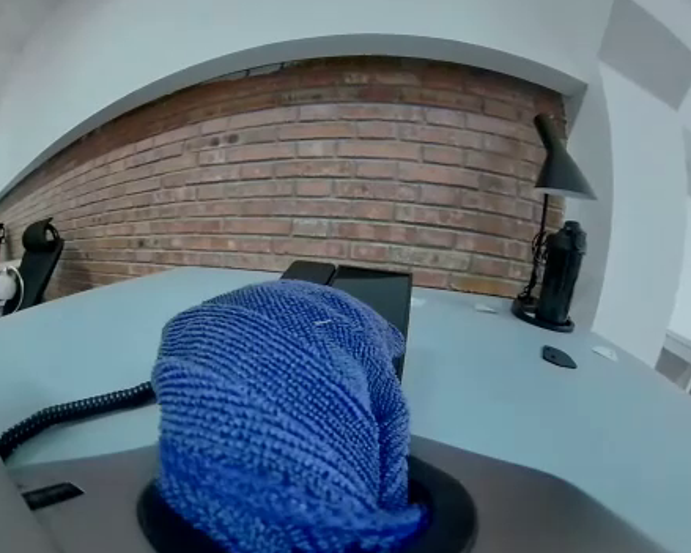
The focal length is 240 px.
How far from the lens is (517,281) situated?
66.5 centimetres

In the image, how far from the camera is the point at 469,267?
0.67m

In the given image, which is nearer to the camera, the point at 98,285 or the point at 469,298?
the point at 469,298

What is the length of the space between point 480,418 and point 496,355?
14.9 cm

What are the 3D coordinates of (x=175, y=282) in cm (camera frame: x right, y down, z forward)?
(-44.1, 0.9, 52.7)

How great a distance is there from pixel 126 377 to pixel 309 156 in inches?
27.30

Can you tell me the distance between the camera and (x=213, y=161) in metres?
0.71

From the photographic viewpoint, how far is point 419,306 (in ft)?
1.60

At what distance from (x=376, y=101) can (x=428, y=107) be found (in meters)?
0.15

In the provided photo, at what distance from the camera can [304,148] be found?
2.199 feet

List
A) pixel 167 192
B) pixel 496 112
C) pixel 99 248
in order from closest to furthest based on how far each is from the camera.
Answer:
1. pixel 496 112
2. pixel 167 192
3. pixel 99 248

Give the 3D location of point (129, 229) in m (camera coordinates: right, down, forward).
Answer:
(-0.926, -0.231, 0.788)

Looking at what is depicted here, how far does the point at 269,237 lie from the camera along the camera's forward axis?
28.45 inches

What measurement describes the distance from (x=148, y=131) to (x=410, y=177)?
3.388 feet

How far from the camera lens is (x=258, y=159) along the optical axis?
68.9 cm

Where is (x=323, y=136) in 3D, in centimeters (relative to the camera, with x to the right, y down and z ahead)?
(-5.7, -41.8, 66.0)

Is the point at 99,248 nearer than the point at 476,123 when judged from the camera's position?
No

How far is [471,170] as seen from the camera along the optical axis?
2.082 feet

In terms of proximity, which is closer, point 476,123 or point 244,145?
point 476,123

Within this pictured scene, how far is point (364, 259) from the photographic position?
0.70 m

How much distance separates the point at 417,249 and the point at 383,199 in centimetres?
17.3

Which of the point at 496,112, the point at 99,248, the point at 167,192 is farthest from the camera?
the point at 99,248

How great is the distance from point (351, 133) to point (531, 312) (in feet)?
2.15
